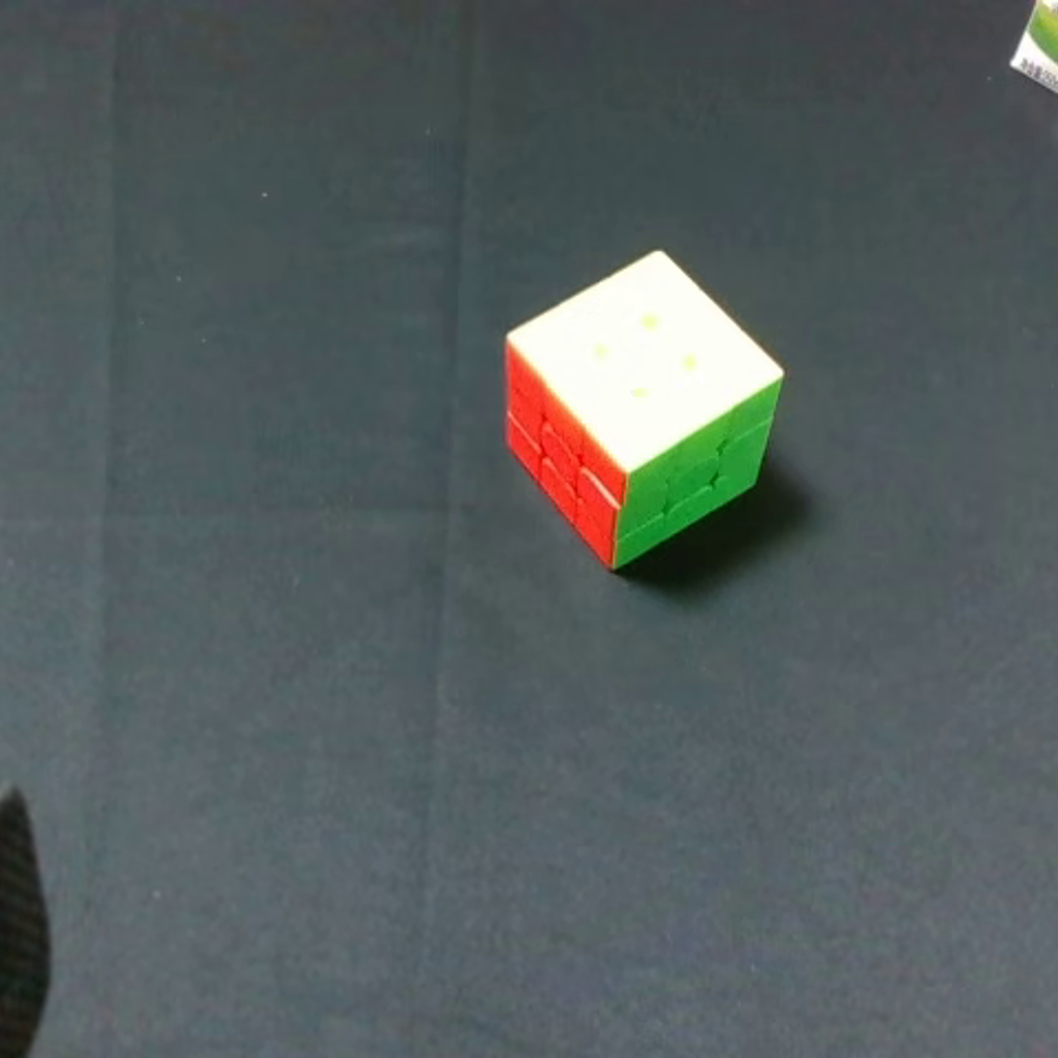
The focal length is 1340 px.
Prompt: Guess how far the cube is from the lens. Answer in cm.
Response: 36.1

Prompt: how wide the cube is, in cm?
Response: 7.7

